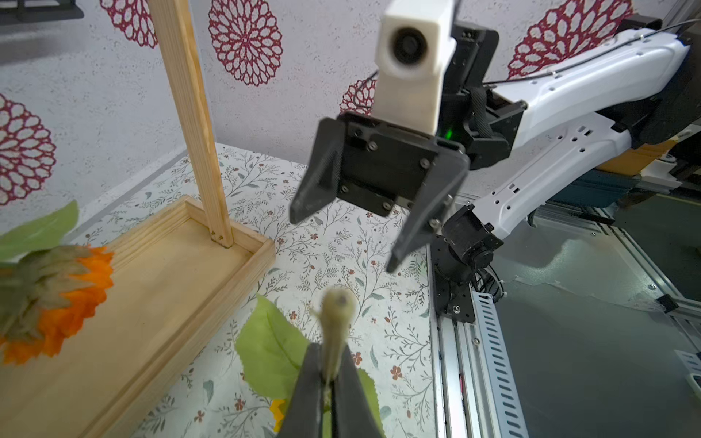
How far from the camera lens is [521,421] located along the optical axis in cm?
35.2

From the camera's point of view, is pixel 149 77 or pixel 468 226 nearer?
pixel 468 226

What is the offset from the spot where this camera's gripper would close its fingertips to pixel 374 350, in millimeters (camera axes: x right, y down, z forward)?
(66, 154, 305)

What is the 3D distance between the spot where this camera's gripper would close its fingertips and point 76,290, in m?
0.214

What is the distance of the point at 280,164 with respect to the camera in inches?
29.50

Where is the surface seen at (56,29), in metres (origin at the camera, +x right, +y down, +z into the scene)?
(-0.485, -0.310, 0.426)

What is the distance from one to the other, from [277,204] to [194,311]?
290 millimetres

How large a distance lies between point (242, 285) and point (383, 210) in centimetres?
30.8

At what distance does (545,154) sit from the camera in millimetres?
384

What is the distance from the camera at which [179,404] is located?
322 mm

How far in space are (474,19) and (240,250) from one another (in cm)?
65.5

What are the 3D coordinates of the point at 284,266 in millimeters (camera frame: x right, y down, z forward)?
(-99, 94, 490)

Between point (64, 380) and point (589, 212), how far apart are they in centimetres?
122.5

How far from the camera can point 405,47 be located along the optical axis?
0.133 meters

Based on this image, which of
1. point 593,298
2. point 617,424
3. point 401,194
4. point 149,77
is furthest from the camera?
point 149,77

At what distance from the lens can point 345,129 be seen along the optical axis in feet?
0.597

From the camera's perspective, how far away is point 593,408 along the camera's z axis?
381 mm

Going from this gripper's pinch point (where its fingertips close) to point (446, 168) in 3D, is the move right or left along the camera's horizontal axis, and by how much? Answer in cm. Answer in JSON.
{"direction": "right", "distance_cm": 7.2}

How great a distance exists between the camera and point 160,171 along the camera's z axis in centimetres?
67.0

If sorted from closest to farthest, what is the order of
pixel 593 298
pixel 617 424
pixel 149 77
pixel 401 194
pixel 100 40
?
pixel 401 194, pixel 617 424, pixel 100 40, pixel 593 298, pixel 149 77

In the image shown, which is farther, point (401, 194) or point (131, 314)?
point (131, 314)

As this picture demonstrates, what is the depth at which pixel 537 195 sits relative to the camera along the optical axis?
1.272ft

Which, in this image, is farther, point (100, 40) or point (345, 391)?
point (100, 40)

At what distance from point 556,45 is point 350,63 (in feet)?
1.405

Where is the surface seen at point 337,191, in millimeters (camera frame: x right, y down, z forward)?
(3, -20, 210)

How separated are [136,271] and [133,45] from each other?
485 millimetres

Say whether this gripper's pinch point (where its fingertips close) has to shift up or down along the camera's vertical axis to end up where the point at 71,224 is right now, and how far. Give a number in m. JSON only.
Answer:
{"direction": "up", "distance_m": 0.045}
